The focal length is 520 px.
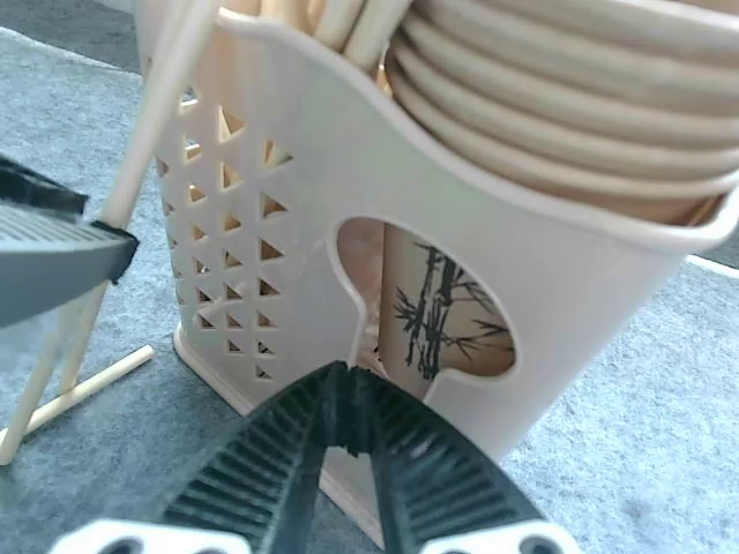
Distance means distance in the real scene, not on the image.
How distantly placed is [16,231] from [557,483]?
0.210m

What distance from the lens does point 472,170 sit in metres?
0.083

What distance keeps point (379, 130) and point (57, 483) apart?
17.2 centimetres

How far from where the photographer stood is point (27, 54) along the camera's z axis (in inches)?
14.31

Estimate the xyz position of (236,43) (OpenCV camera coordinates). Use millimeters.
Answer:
(-29, -47, 105)

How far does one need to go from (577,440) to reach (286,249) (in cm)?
17.3

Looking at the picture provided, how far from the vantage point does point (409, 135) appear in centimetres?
8.7

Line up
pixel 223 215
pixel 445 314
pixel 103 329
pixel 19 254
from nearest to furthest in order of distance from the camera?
pixel 19 254 → pixel 445 314 → pixel 223 215 → pixel 103 329

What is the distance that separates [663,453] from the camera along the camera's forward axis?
0.242 m

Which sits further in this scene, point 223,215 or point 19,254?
point 223,215

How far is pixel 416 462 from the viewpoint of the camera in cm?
8.6

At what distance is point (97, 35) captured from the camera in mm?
403

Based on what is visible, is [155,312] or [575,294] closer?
[575,294]

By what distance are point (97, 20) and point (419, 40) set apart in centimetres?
44.7

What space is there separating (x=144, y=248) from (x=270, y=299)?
0.140 metres

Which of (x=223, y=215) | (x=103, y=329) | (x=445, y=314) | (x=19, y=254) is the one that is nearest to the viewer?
(x=19, y=254)

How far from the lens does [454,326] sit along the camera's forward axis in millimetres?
115

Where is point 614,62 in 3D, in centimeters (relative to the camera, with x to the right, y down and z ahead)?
(3.0, -2.7, 6.6)

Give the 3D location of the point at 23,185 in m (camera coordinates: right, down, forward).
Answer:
(-0.080, -0.020, 0.116)

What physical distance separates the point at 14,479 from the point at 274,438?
0.144 metres

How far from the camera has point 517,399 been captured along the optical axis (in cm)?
11.3

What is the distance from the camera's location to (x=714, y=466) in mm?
243

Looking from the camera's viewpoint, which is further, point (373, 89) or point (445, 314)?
point (445, 314)
